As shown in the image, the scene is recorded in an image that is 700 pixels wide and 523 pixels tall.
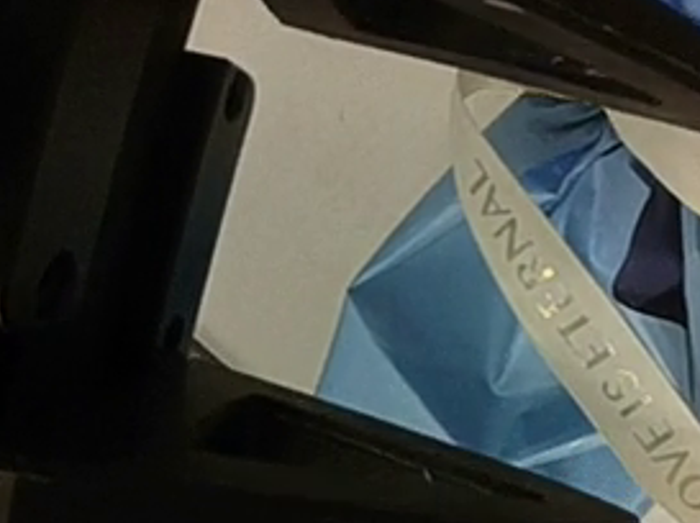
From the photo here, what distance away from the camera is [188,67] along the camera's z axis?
128 millimetres

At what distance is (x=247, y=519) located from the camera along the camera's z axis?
8.8cm

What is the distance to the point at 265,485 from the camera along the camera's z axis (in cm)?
9.1

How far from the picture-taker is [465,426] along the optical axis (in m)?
0.268

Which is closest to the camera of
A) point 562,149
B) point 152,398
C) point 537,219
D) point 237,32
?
point 152,398

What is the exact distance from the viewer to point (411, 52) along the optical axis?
0.130 m

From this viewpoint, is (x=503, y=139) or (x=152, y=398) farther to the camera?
(x=503, y=139)

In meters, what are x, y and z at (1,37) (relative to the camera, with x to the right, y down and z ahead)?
(-0.034, -0.023, 0.081)

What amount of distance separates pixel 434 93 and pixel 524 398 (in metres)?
0.125

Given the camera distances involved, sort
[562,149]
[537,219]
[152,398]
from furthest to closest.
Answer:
1. [562,149]
2. [537,219]
3. [152,398]

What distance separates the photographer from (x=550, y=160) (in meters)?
0.232

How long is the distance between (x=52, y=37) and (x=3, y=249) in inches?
0.84

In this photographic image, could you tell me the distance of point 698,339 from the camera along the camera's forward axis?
0.705 feet

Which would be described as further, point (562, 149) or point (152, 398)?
point (562, 149)

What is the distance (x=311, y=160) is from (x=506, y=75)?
255mm

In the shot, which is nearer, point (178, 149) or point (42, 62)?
point (42, 62)

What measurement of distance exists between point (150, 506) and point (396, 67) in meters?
0.276

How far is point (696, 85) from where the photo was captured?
9.4 centimetres

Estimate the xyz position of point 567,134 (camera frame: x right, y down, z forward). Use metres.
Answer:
(0.058, -0.035, 0.231)

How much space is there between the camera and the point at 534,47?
4.59 inches

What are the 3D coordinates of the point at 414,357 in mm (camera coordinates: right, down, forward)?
(20, 30, 270)

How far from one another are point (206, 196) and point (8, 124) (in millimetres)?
54

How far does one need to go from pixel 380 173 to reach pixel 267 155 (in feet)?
0.213
